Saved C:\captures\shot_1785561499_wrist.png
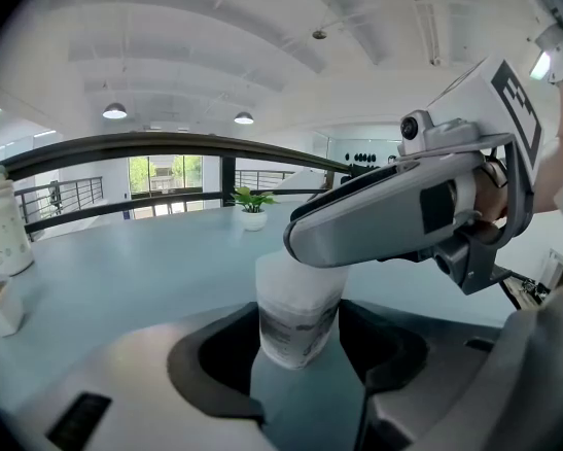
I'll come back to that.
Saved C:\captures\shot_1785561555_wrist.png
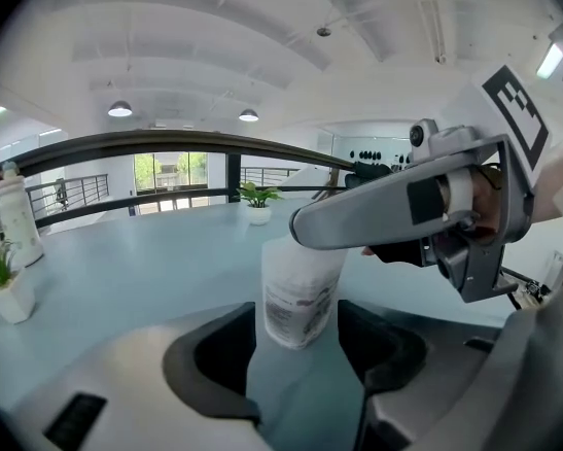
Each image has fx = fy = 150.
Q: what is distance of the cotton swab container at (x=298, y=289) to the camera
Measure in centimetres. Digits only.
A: 7.8
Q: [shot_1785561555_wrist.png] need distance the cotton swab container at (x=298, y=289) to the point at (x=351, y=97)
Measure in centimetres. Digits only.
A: 420.6
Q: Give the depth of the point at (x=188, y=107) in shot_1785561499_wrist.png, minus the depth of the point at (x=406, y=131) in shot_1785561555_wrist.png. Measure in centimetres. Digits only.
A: 112.3
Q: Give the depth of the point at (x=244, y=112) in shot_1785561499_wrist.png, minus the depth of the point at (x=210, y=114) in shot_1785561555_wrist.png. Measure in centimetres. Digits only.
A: -125.0
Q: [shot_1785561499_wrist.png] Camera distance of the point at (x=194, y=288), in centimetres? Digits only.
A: 16.5
